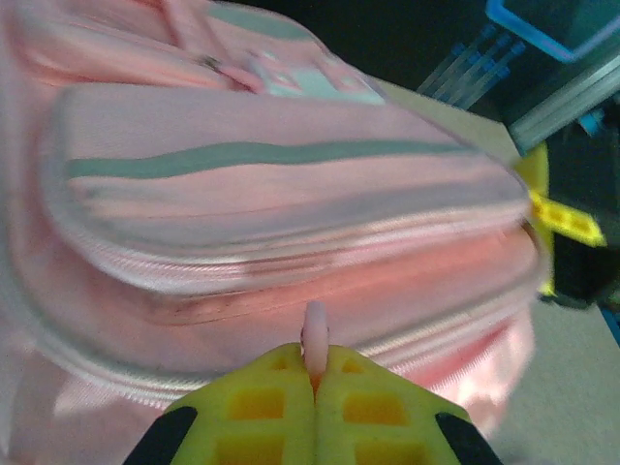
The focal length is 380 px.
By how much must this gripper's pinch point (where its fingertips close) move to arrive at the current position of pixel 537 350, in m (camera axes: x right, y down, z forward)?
(0.272, 0.108, 0.356)

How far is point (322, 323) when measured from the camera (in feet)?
0.27

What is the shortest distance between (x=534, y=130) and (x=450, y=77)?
0.25 metres

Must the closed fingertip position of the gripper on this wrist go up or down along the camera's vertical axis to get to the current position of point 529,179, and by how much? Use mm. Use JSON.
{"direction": "up", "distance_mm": 63}

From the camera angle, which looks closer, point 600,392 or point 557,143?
point 557,143

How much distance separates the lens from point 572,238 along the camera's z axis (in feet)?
0.88

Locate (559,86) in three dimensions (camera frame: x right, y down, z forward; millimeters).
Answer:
(440, -256, 657)

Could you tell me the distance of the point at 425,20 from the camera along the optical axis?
488 mm

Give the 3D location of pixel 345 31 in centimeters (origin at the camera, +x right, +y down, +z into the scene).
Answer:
(4.5, -25.7, 48.0)

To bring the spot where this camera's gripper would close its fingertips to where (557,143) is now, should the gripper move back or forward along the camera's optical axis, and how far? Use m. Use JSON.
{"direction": "forward", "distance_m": 0.115}

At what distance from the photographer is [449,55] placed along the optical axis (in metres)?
0.55

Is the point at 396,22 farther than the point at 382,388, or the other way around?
the point at 396,22

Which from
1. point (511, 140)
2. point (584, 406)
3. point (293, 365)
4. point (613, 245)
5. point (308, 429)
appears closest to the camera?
point (308, 429)

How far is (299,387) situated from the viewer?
2.77 inches

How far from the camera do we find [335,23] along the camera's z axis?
0.47m

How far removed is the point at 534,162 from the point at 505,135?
0.58 m

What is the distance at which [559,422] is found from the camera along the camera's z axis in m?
0.41

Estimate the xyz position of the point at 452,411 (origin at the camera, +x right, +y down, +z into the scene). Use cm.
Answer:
(2.4, 3.0, 6.3)

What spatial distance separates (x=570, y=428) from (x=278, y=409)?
1.601 ft

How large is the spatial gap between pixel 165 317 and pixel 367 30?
0.48m

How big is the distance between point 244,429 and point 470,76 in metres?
0.66

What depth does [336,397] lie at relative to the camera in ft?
0.22

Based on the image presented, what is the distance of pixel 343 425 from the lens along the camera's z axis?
59 mm

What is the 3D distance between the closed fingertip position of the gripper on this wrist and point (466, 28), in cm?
56.4

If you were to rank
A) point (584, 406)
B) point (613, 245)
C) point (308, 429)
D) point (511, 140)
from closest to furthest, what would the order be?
point (308, 429) < point (613, 245) < point (584, 406) < point (511, 140)

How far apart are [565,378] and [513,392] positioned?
109 millimetres
